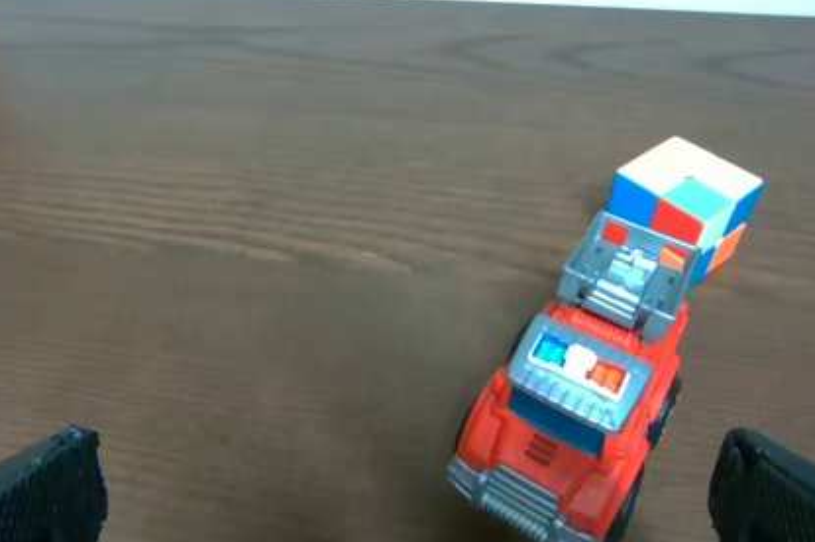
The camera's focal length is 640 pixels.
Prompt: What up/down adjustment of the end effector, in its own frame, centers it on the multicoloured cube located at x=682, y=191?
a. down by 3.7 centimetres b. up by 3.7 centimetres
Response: a.

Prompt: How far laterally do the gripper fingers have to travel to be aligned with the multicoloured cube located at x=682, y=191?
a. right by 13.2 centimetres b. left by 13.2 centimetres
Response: a.

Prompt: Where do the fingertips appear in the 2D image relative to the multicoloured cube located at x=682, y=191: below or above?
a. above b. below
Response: b.

